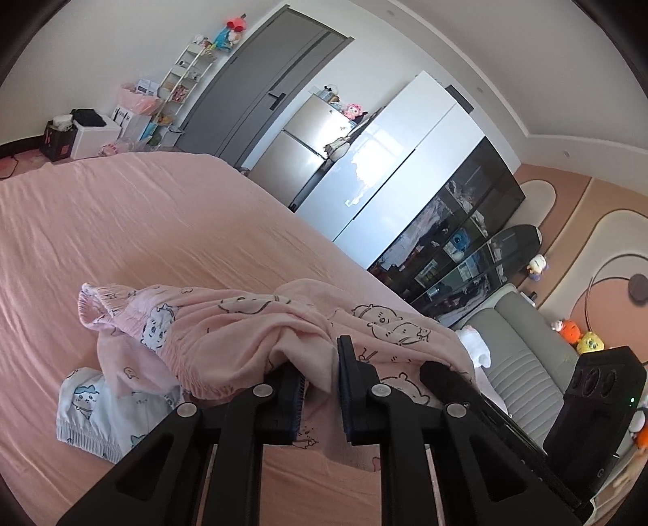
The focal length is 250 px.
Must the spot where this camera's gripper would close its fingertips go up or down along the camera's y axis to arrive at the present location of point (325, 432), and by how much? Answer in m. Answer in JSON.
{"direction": "down", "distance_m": 0.034}

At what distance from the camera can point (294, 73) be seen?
176.2 centimetres

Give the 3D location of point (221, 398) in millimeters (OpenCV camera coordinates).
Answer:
(-43, 53, 94)

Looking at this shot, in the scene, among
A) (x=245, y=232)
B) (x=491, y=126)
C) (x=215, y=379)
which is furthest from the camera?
(x=491, y=126)

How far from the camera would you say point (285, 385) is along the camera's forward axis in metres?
0.082

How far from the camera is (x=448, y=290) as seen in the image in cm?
215.7

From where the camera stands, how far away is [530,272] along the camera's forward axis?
1316 millimetres

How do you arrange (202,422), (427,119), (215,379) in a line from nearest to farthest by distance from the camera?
(202,422), (215,379), (427,119)

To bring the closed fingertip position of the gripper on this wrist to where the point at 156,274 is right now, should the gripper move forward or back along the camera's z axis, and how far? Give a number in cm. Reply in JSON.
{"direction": "forward", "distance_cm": 19.8}

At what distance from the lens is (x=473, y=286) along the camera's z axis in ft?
6.960

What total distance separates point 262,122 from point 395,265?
1809 millimetres

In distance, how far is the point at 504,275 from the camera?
1970mm

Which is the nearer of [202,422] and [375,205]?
[202,422]

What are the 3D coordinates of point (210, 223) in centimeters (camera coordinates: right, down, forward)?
(-26.5, -12.6, 55.1)

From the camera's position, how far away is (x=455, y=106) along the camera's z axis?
1442mm

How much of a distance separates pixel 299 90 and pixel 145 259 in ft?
7.459

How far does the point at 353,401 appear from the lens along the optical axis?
0.075 meters

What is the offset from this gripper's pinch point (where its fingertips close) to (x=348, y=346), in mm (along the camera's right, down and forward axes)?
(12, -4, -24)

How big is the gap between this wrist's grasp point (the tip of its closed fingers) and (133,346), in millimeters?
150

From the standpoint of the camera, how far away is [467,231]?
193.7 centimetres

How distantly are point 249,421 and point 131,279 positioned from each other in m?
0.337

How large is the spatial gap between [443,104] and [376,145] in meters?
0.702

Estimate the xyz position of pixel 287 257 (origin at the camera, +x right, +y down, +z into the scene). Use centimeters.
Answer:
(-9.6, -5.2, 72.0)

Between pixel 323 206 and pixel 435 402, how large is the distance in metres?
1.848

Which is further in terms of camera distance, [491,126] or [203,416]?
[491,126]

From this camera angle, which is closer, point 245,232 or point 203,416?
point 203,416

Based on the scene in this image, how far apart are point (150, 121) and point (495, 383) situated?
113.94 inches
